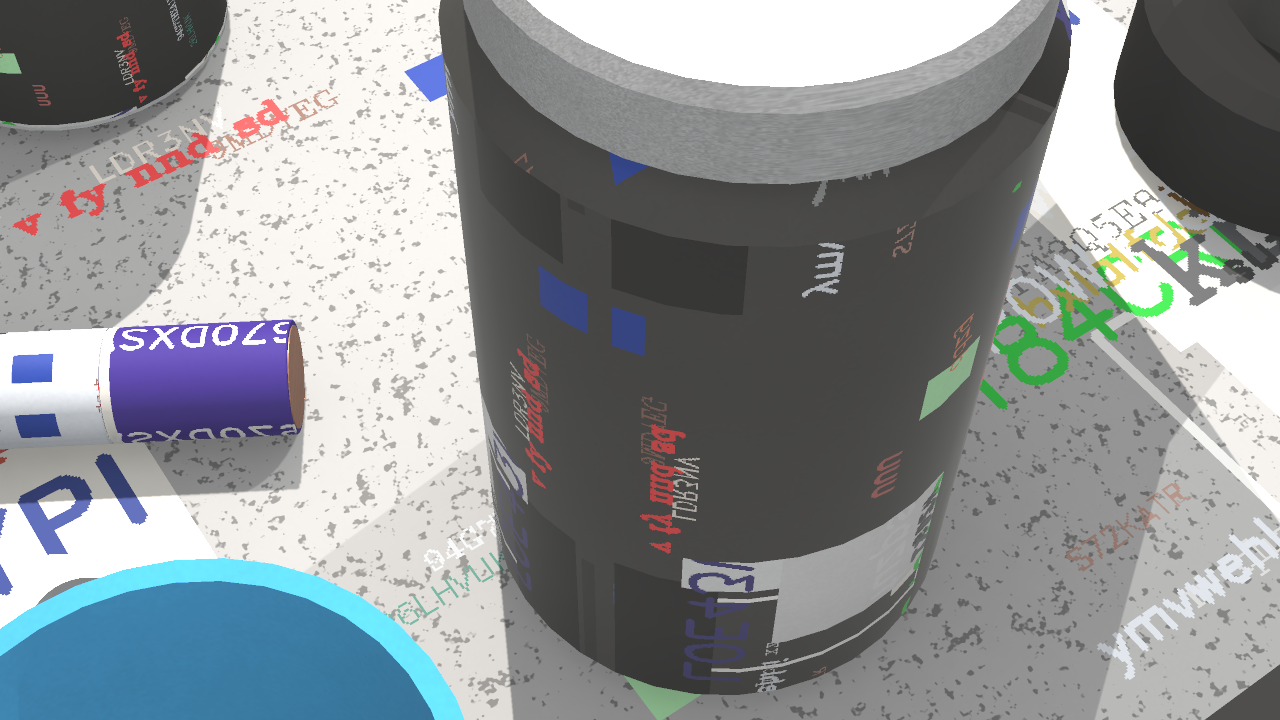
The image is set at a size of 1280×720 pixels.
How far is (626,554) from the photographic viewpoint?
0.262 meters

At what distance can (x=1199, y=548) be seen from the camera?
12.46 inches

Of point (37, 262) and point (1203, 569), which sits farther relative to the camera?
point (37, 262)

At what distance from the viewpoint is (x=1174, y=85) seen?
347mm

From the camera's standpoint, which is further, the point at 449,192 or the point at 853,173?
the point at 449,192

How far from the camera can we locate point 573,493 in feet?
0.842

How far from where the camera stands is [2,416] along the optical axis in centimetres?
31.3

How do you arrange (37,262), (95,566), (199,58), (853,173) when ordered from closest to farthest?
(853,173) → (95,566) → (37,262) → (199,58)

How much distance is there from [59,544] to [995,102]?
0.193 m

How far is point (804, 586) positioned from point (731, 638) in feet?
0.057

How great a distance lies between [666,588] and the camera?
0.266 metres

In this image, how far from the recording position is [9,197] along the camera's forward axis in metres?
0.363

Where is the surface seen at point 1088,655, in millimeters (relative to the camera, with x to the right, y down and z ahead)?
(76, 50, 304)

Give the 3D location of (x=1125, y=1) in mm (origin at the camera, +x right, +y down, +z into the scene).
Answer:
(109, -80, 400)

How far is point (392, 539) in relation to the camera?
31.7 cm

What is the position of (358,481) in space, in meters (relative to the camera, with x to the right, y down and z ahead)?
(-0.051, 0.022, 0.324)

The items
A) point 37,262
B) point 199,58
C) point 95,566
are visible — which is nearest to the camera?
point 95,566

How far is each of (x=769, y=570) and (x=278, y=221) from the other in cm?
14.8

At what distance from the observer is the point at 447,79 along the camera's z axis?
21.9cm

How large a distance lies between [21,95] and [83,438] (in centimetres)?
8.4

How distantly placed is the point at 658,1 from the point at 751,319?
0.040 metres

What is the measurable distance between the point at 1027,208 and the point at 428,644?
13.3 centimetres
